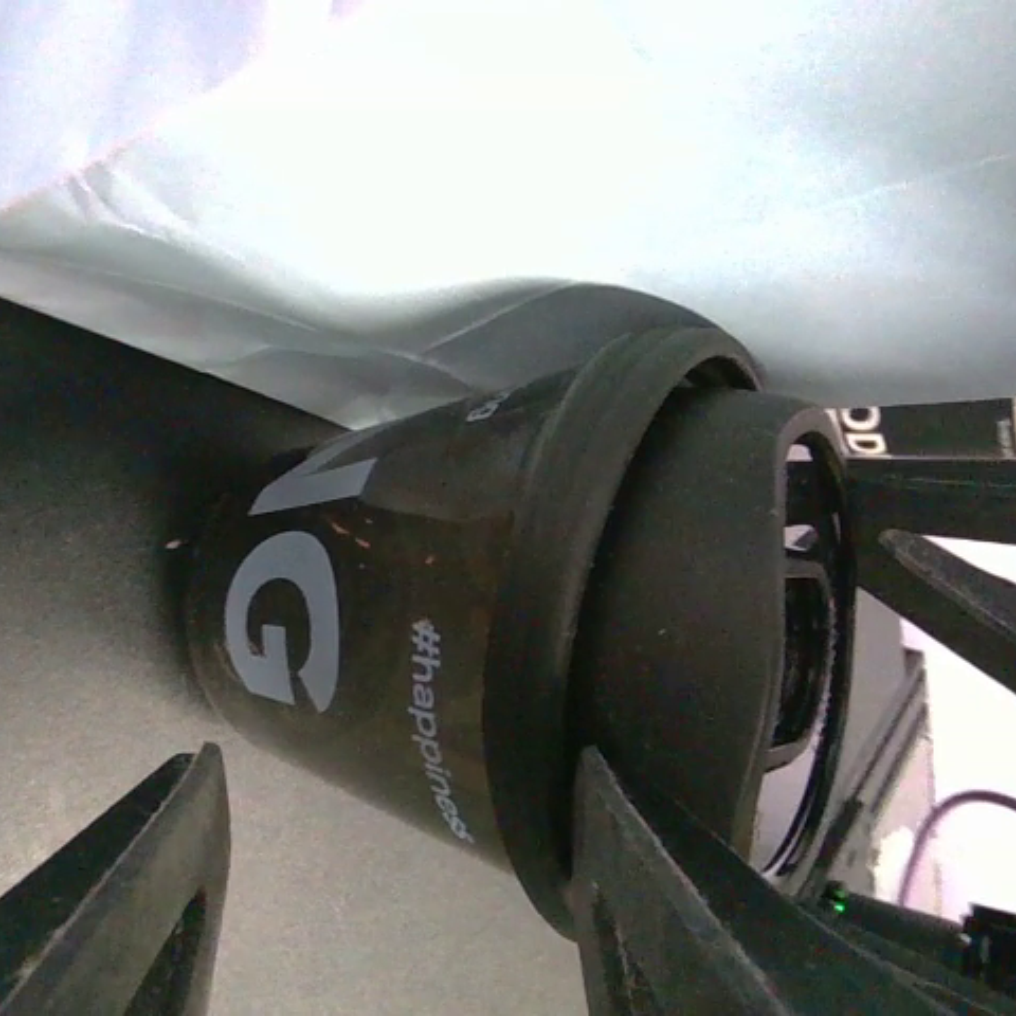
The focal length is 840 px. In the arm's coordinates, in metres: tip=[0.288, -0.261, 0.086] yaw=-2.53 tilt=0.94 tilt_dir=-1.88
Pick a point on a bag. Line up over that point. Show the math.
Bag: pixel (286, 195)
Going straight down, the gripper lands at: (80, 714)
Offset right in the image: about -0.010 m (as if seen from straight overhead; perspective puts the point's pixel right of the landing spot)
Offset up in the image: about 0.071 m
Image right, in the arm's axes = (cos(yaw), sin(yaw)) = (cos(-2.53), sin(-2.53)) = (-0.819, -0.574)
Image up, in the arm's axes = (-sin(yaw), cos(yaw)) = (0.574, -0.819)
Move = offset right * image right + offset up * image up = -0.010 * (-0.819, -0.574) + 0.071 * (0.574, -0.819) = (0.049, -0.052) m
New position = tip + move = (0.288, -0.261) + (0.049, -0.052) = (0.337, -0.313) m
Length of the move = sqrt(0.049^2 + (-0.052)^2) = 0.071 m
Already lined up (within 0.02 m)? 0.071 >= 0.02, so no
